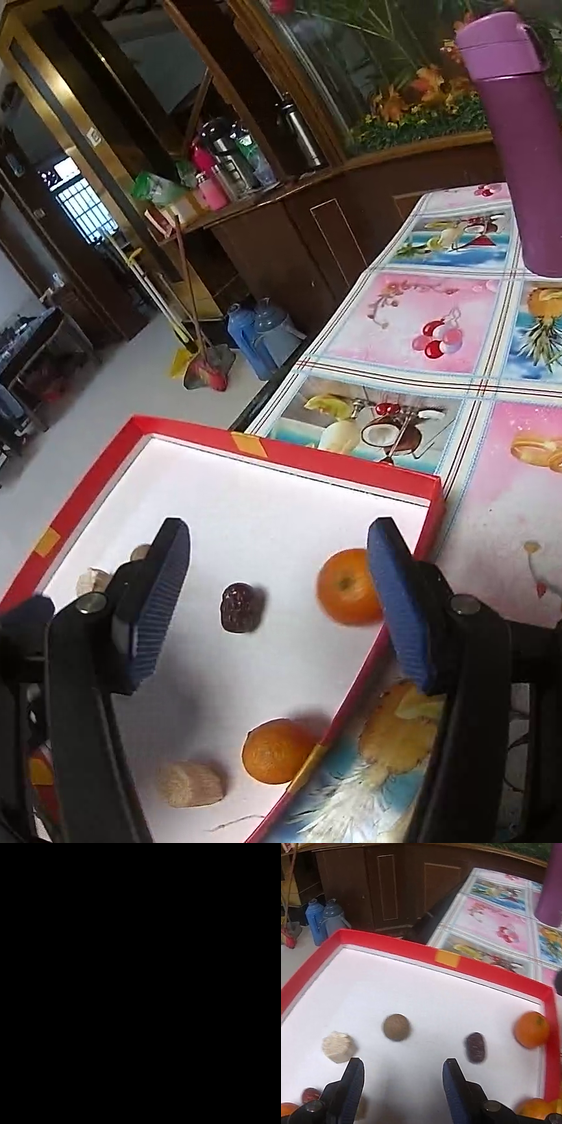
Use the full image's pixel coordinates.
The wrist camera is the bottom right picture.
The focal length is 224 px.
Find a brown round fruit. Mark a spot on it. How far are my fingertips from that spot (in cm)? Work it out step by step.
Where the fingertips would meet: pixel (402, 1064), depth ≈ 13.1 cm
Brown round fruit: pixel (396, 1027), depth ≈ 18.1 cm
Forward = object depth - fingertip depth = 18.1 - 13.1 = 5.0 cm
Right of the fingertips ≈ -0.5 cm
Down from the fingertips ≈ -1.7 cm
Distance = √(forward² + right² + down²) = √(5.0² + (-0.5)² + (-1.7)²) = 5.3 cm
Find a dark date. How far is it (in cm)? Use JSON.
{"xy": [476, 1047], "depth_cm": 17.3}
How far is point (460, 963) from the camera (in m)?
0.23
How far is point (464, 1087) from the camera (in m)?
0.09
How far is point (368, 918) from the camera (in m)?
1.47
